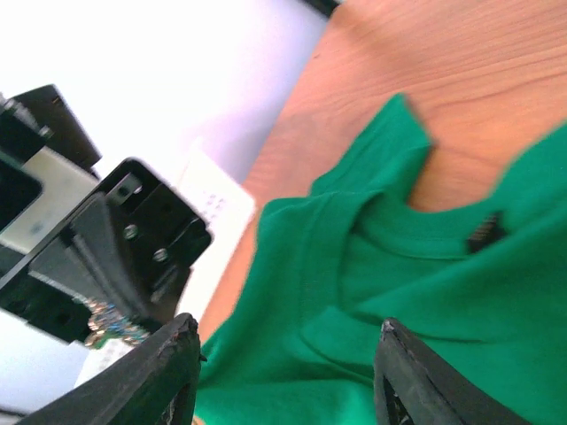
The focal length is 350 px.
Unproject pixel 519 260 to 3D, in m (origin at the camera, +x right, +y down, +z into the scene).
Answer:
(0.077, 0.016, 0.111)

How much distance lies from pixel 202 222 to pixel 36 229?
0.088 m

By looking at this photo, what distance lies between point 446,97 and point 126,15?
1.938ft

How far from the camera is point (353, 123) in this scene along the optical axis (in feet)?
0.960

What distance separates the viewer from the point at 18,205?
0.164 metres

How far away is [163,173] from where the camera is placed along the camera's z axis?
661 mm

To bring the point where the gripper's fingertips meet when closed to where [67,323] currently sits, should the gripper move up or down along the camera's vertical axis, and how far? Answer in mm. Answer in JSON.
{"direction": "down", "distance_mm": 30}

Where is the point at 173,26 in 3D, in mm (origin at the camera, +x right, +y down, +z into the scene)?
(-192, -322, 599)

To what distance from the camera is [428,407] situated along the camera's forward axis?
61 mm

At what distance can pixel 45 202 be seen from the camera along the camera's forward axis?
0.594ft

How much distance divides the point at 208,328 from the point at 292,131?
271 mm

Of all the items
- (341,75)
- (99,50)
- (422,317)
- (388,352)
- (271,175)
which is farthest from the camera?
(99,50)

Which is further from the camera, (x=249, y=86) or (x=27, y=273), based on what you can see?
(x=249, y=86)

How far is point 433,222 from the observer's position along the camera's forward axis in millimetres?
155

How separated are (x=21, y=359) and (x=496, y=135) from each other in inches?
34.95

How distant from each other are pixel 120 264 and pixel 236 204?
0.921 ft

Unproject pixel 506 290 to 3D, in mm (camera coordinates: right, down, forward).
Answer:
(73, 26, 112)

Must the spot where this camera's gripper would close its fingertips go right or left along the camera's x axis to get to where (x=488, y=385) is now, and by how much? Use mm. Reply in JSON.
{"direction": "right", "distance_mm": 62}

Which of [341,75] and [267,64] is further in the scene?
[267,64]

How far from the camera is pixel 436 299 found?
13.0 centimetres

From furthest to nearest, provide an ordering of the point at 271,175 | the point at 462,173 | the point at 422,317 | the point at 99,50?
the point at 99,50
the point at 271,175
the point at 462,173
the point at 422,317

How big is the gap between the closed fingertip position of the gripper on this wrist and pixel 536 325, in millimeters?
73

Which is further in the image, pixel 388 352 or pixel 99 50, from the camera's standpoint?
pixel 99 50

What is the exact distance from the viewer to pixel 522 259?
0.111 metres

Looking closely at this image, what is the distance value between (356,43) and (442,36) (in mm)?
176

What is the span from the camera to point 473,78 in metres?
0.179

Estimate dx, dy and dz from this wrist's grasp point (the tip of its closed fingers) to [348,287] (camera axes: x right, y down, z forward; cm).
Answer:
(3.2, 0.7, 8.2)
